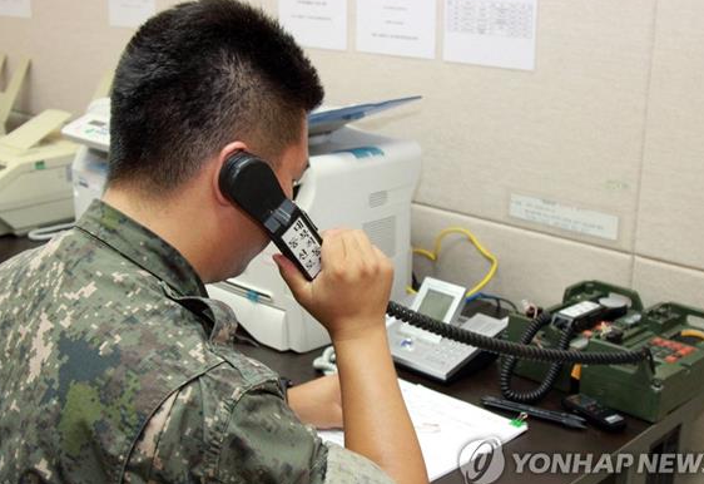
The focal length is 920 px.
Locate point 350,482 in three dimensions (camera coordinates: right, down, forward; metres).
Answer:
(0.00, 0.25, 0.96)

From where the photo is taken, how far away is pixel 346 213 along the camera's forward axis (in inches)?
65.7

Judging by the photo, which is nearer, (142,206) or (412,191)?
(142,206)

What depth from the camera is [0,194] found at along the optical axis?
2.27 meters

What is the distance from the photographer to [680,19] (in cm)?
155

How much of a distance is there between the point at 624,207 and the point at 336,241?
2.42ft

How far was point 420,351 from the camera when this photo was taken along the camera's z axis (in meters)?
1.58

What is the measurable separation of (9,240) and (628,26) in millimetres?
1578

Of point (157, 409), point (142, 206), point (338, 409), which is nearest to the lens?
point (157, 409)

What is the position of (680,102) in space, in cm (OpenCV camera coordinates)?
(57, -24, 158)

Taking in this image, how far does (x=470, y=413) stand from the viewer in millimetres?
1421

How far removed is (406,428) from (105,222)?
0.42m

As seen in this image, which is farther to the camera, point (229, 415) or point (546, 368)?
point (546, 368)

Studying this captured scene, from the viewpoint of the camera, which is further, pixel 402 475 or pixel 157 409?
pixel 402 475

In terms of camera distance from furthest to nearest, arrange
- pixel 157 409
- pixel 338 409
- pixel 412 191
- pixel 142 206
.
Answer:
pixel 412 191 > pixel 338 409 > pixel 142 206 > pixel 157 409

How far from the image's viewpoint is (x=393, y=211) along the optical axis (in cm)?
178

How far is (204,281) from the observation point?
1.08 m

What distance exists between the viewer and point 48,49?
2.93 meters

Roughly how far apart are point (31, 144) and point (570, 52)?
4.81 feet

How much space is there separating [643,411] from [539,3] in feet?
2.57

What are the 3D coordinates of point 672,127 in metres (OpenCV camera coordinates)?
(0.56, -0.20, 1.60)

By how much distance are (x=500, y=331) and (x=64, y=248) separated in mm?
856

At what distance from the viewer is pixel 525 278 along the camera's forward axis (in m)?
1.87
